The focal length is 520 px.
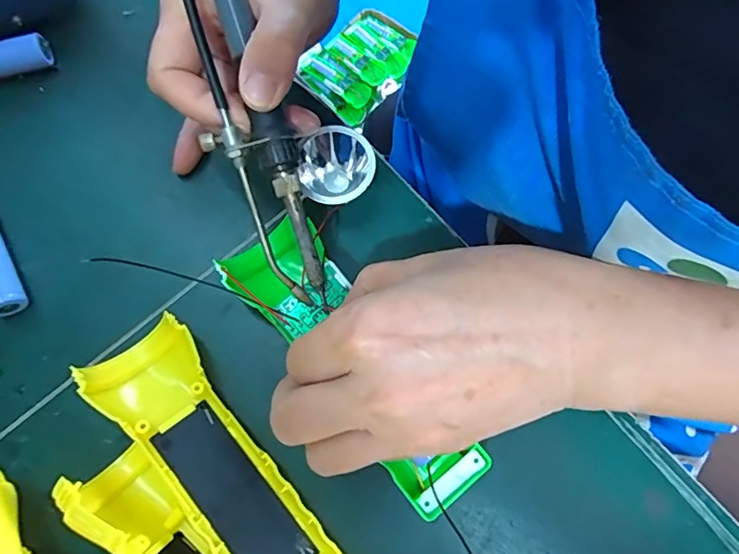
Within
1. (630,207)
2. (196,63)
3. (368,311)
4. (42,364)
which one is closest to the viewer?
(630,207)

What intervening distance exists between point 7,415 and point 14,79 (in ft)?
0.65

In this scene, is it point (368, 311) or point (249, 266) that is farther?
point (249, 266)

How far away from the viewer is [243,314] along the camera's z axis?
0.914 feet

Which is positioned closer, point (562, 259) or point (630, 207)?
point (630, 207)

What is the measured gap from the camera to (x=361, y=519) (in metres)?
0.24

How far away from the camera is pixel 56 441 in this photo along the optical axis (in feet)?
0.87

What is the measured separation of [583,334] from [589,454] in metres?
0.13

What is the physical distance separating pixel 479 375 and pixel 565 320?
0.112 ft

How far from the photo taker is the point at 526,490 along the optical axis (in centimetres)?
25.9

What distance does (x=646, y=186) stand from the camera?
138 millimetres

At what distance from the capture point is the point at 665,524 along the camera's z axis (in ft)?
0.83

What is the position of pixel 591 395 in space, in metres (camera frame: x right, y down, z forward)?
(0.078, 0.042, 0.178)

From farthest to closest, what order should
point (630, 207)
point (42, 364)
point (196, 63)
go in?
point (42, 364), point (196, 63), point (630, 207)

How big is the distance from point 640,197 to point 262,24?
0.561 feet

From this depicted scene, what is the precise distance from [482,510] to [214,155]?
24.2 cm

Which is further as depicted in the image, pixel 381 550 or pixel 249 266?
pixel 249 266

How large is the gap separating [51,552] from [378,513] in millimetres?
154

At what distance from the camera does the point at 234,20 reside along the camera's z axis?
0.23m

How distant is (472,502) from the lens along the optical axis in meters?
0.26

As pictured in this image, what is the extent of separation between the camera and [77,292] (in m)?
0.28

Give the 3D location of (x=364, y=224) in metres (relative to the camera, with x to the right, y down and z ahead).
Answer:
(-0.002, -0.030, 0.291)

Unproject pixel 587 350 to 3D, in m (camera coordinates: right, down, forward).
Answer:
(0.073, 0.025, 0.171)
